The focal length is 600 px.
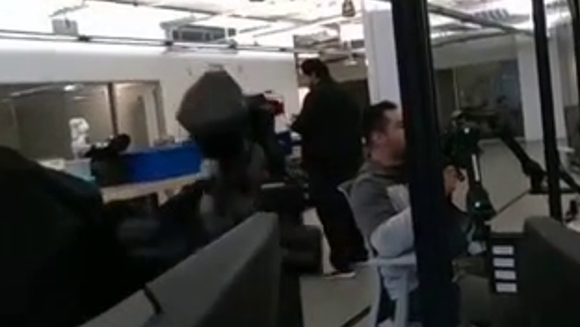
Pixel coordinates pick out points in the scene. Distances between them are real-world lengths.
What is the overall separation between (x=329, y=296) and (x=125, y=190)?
1.595m

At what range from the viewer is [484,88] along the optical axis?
5.122 meters

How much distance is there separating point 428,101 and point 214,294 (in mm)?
657

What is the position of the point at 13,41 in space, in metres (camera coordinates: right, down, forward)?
(-2.221, -0.995, 5.093)

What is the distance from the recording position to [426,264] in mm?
718

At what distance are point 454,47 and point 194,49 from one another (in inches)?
91.61

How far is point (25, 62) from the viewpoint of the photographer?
5131mm

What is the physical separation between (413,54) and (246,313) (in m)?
0.652

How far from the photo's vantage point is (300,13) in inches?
217.56

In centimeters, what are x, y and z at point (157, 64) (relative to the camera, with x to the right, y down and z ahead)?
(-115.2, -88.3, 543.3)

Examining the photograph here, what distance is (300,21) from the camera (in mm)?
5528

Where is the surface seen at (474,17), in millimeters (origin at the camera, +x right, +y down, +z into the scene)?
(1654, -1302, 5200)

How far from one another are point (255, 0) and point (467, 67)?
200.5cm

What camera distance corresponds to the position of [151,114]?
5.355 meters

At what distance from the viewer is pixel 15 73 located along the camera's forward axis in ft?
16.777

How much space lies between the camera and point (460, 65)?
16.966 ft

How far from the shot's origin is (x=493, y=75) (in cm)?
511.7

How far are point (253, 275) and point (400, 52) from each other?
655mm
